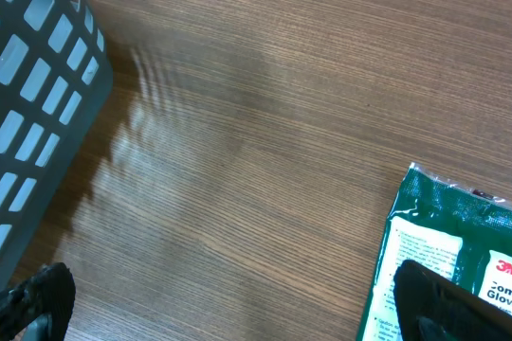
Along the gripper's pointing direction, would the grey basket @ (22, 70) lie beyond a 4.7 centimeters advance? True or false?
True
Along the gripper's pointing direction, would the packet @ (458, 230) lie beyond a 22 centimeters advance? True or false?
False
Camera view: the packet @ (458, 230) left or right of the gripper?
Right
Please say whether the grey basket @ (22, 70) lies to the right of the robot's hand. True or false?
False
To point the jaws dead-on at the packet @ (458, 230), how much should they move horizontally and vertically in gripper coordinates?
Right: 17.2 centimeters, then down: 7.2 centimeters
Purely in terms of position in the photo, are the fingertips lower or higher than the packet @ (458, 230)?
Lower
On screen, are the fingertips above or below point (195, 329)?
Above
